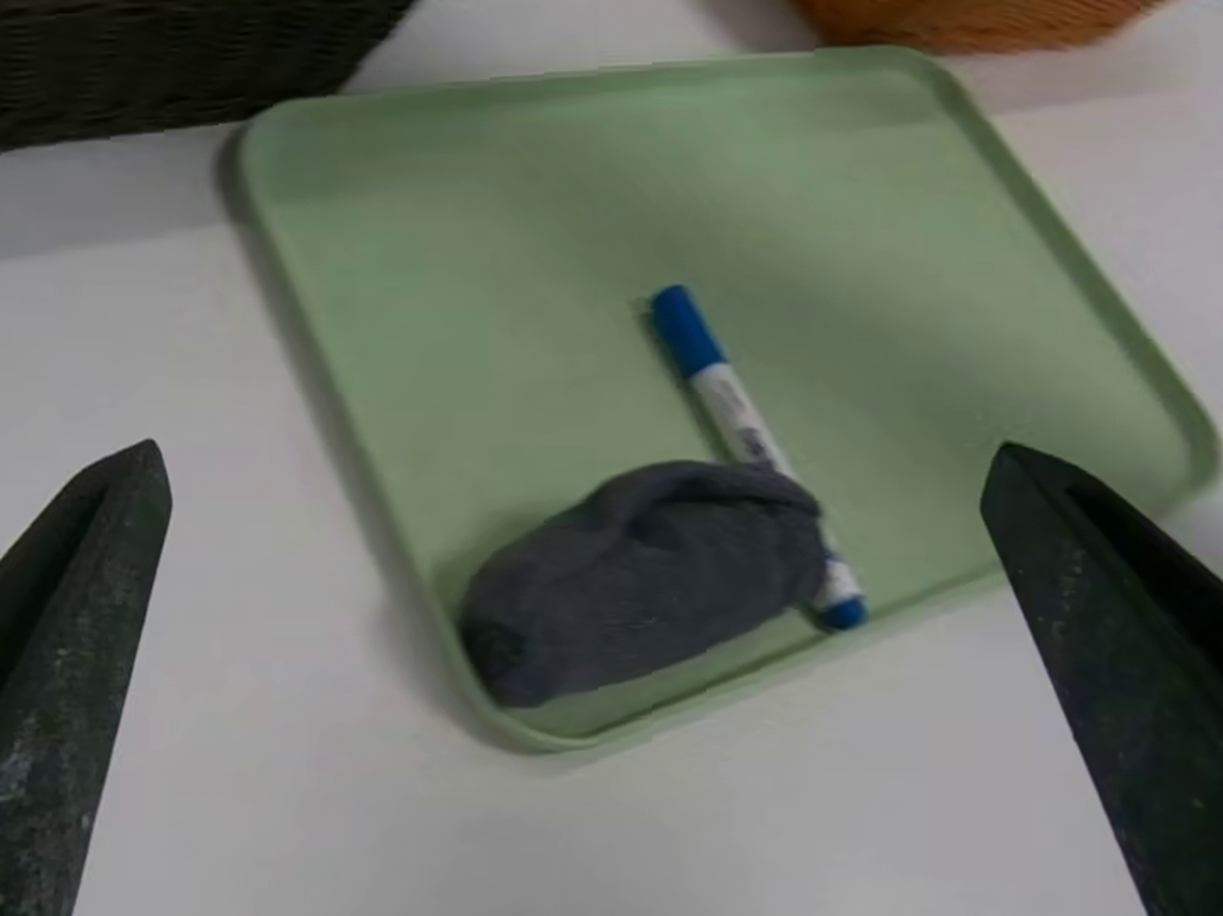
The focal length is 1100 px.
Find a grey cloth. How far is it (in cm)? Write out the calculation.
Position in the image: (666, 568)
Opposite edges: (468, 651), (811, 496)
Span in pixels = √((811 - 468)² + (651 - 496)²) = 376 px
Physical span ≈ 12.1 cm
Depth = focal length · physical span / span in pixels = 1100 · 12.1 / 376 = 35.4 cm
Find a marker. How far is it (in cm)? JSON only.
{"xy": [839, 605], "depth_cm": 37.8}
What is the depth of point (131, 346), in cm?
36.5
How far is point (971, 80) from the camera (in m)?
0.577
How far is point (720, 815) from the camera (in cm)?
34.7
